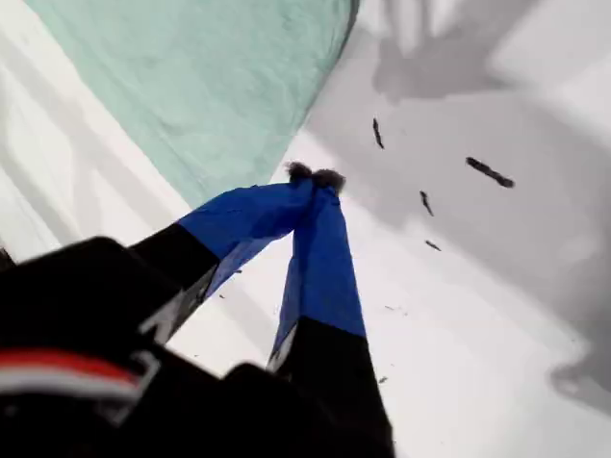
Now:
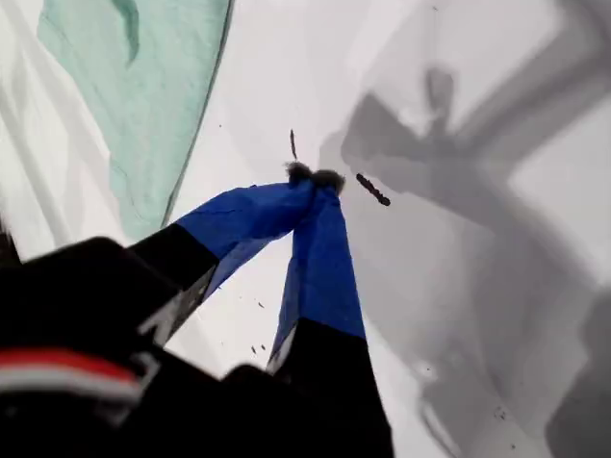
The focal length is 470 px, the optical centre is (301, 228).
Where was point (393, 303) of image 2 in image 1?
[522, 286]
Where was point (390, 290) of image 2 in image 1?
[518, 273]
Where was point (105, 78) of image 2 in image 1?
[129, 88]
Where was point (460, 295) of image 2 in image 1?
[610, 271]
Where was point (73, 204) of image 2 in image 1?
[106, 221]
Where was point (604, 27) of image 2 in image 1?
out of view
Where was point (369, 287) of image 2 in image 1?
[491, 272]
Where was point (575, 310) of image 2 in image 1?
out of view
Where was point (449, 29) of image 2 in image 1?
out of view
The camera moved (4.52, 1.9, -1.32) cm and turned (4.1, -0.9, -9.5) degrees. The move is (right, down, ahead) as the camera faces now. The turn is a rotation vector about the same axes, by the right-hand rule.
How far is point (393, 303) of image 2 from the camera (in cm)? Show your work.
Same point in image 1: (522, 286)
Lens distortion: small
Without the rotation = (522, 286) rotated by (-4.1, 0.9, 9.5) degrees = (519, 358)
Shift in x = 519 - 393 = 126 px
Pixels from centre = 519 - 301 = 218 px
Depth = (focal length * move right - pixels from centre * move ahead) / shift = (470 * 4.52 - 218 * (-1.32)) / 126 = (2124.4 - (-287.76)) / 126 = 2412.16 / 126 = 19.1 cm
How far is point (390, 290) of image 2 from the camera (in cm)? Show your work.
Same point in image 1: (518, 273)
Lens distortion: small
Without the rotation = (518, 273) rotated by (-4.1, 0.9, 9.5) degrees = (516, 344)
Shift in x = 516 - 390 = 126 px
Pixels from centre = 516 - 301 = 215 px
Depth = (focal length * move right - pixels from centre * move ahead) / shift = (470 * 4.52 - 215 * (-1.32)) / 126 = (2124.4 - (-283.8)) / 126 = 2408.2 / 126 = 19.1 cm
